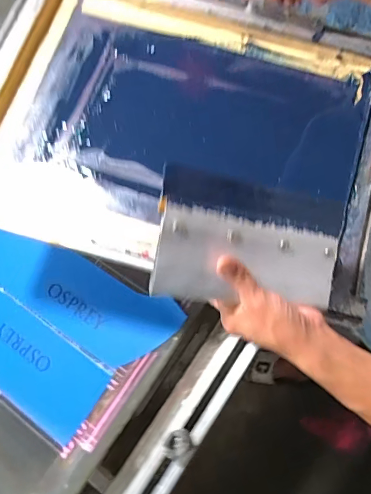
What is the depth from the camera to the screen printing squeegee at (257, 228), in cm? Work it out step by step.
Opposite edges: (160, 229), (336, 253)
Physical span parallel to the image plane: about 18.2 cm
Apparent span = sqrt((336 - 160)^2 + (253 - 229)^2) = 178 px
Focal length: about 400 px
Distance from the camera = focal length * physical span / apparent span = 400 * 18.2 / 178 = 40.9 cm
